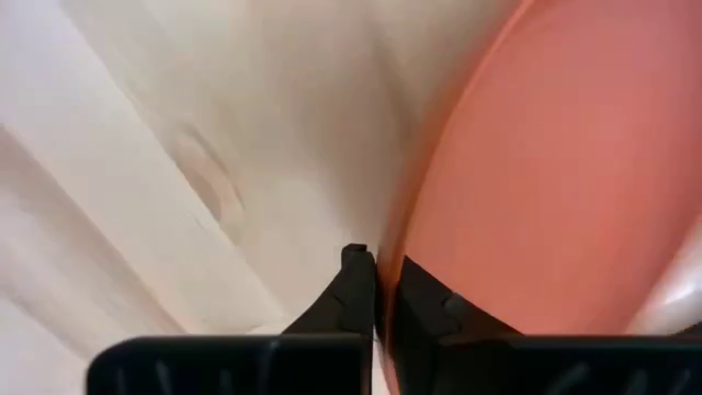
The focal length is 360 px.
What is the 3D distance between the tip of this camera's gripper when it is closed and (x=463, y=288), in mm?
46

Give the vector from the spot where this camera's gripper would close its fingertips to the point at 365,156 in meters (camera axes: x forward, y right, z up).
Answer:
(0.048, -0.003, 0.038)

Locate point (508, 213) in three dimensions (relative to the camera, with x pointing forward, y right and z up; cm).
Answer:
(13.6, 6.1, -0.5)

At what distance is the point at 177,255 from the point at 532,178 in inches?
6.02

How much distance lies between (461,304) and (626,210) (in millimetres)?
151

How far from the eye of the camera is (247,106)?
141 millimetres

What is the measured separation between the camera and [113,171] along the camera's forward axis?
0.462ft

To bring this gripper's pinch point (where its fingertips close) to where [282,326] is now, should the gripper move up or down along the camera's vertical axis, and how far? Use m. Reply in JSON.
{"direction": "down", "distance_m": 0.047}

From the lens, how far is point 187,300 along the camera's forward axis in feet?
0.554

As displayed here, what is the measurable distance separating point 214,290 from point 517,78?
155 mm

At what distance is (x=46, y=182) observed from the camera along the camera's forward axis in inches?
5.44

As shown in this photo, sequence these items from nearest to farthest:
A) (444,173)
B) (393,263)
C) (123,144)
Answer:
1. (393,263)
2. (444,173)
3. (123,144)

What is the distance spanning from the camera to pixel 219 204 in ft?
0.505

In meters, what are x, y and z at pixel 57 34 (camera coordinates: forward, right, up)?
(0.121, -0.100, 0.057)

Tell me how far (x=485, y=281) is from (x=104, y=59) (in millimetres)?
165

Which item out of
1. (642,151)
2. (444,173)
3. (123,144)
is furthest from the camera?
(642,151)

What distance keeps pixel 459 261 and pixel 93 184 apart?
14.6 cm

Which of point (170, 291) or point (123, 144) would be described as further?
point (170, 291)

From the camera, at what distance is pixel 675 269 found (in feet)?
0.698

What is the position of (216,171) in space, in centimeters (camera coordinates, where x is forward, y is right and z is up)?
(14.8, -5.5, 1.2)

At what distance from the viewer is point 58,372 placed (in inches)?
6.76

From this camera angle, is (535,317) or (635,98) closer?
(635,98)

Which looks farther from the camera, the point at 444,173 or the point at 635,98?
the point at 635,98

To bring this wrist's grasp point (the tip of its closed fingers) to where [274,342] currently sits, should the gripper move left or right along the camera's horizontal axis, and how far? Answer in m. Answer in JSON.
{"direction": "left", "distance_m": 0.018}

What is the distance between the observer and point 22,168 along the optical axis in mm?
135

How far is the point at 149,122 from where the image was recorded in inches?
5.37
